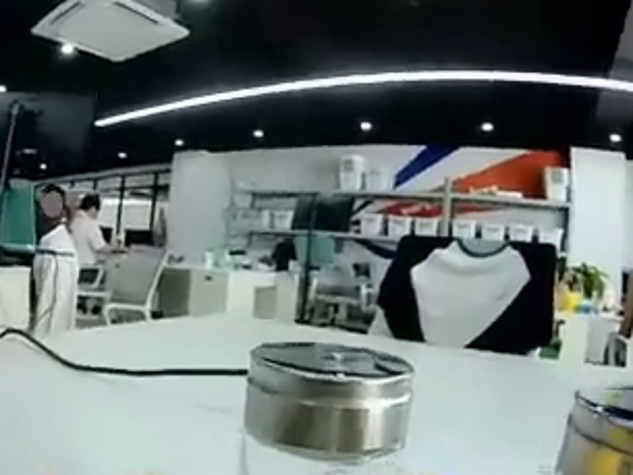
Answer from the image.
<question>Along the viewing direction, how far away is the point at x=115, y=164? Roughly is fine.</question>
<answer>Approx. 564 centimetres</answer>
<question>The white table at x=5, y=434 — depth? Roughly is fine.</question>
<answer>Approx. 25 centimetres</answer>
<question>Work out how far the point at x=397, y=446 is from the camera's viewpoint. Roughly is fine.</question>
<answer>Approx. 12 centimetres</answer>
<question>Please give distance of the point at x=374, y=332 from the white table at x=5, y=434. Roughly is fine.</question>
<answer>Approx. 92 centimetres</answer>
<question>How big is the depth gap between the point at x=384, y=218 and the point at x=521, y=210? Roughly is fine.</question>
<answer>Approx. 67 centimetres</answer>
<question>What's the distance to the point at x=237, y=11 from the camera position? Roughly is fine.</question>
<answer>Approx. 328 centimetres</answer>
